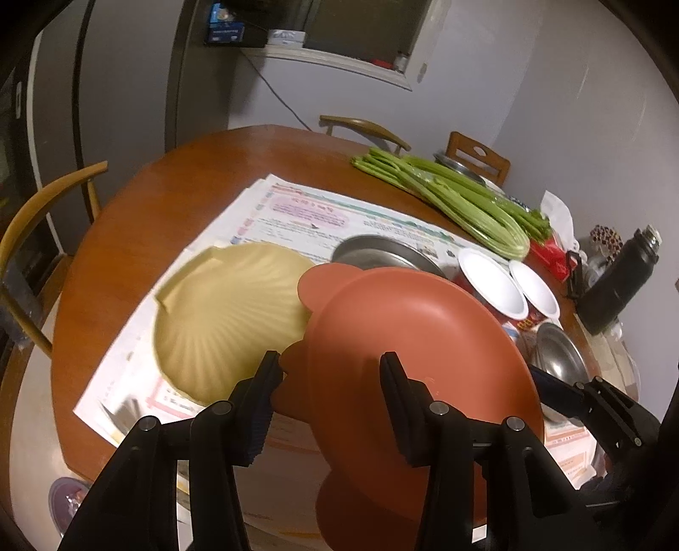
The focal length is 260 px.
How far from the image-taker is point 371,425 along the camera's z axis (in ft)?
0.364

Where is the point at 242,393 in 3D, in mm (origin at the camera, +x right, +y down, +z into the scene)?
(-34, 38, 86)

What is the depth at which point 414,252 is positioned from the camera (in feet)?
1.006

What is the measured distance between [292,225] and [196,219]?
0.118m

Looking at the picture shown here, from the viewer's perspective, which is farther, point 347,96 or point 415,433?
point 347,96

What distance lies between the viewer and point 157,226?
0.810ft

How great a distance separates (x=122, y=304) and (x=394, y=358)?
221 mm

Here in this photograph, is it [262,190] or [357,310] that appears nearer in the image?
[357,310]

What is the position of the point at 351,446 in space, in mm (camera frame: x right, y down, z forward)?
(7, 67, 98)

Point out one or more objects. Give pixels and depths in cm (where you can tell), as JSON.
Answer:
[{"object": "flat steel plate", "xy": [378, 250], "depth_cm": 31.0}, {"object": "terracotta plate", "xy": [403, 331], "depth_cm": 15.5}, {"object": "yellow shell-shaped plate", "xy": [225, 310], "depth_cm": 19.7}, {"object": "round table", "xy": [178, 195], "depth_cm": 29.6}, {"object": "black flask", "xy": [615, 284]}]

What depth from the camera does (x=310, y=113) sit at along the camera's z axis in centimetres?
115.9

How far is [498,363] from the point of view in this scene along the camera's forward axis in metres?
0.143

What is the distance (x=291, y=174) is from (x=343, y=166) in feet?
0.469

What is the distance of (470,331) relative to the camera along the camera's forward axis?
6.26 inches

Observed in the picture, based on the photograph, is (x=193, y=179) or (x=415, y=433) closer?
(x=415, y=433)

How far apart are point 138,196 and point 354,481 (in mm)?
400

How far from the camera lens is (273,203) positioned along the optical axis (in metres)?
0.330

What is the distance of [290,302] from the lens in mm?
219
